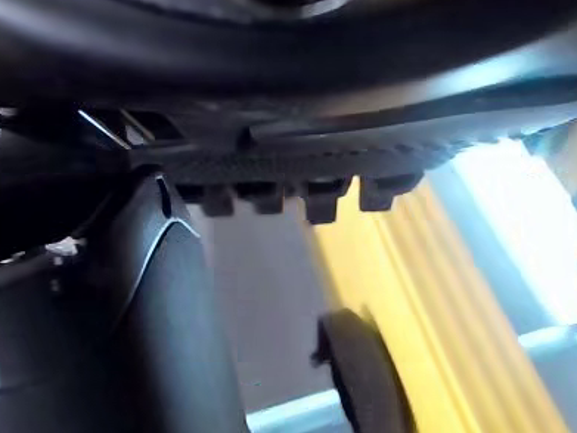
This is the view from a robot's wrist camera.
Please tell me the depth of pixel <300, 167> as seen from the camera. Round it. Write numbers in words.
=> Eight centimetres.
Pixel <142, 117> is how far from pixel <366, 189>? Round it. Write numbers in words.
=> Five centimetres.
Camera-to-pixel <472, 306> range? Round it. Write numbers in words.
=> Twenty-seven centimetres.
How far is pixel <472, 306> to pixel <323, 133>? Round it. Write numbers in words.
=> Twenty-four centimetres.
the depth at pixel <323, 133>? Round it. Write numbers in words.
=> Seven centimetres.
